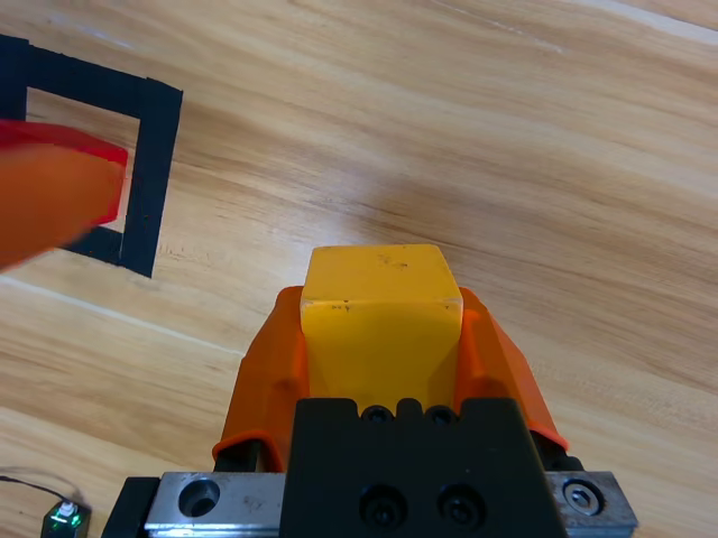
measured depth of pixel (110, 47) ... 0.215 m.
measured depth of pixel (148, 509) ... 0.078 m.
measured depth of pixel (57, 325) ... 0.261 m.
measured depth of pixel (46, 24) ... 0.215 m.
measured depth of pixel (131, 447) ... 0.280 m.
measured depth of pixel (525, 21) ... 0.193 m.
